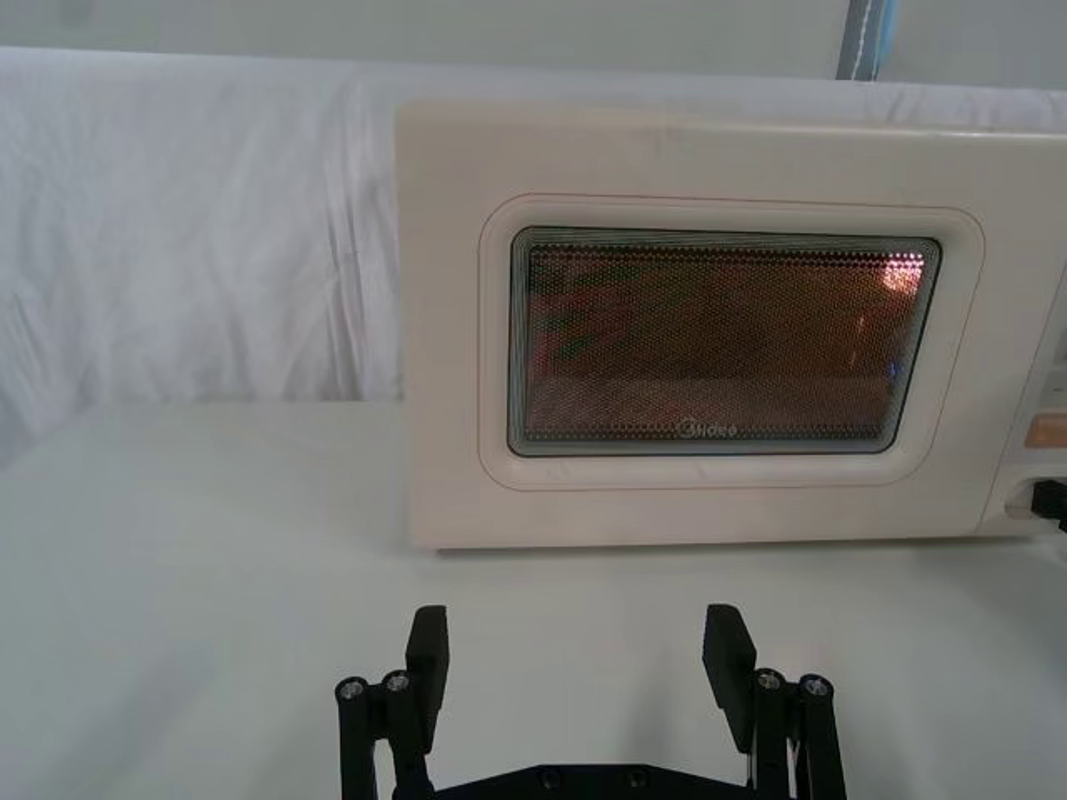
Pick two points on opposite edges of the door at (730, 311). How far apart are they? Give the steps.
Actual size ≈ 23.0 cm
Opposite edges: (728, 124), (734, 541)
Size in the image = √((734 - 728)² + (541 - 124)²) = 417 px
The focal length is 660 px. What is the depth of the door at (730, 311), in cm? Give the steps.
Depth = focal length · actual size / size in the image = 660 · 23.0 / 417 = 36.4 cm
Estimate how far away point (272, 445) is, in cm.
52.7
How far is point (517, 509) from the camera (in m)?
0.37
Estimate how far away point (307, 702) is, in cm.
30.1
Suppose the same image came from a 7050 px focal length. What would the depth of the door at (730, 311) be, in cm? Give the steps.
Depth = focal length · actual size / size in the image = 7050 · 23.0 / 417 = 388.8 cm
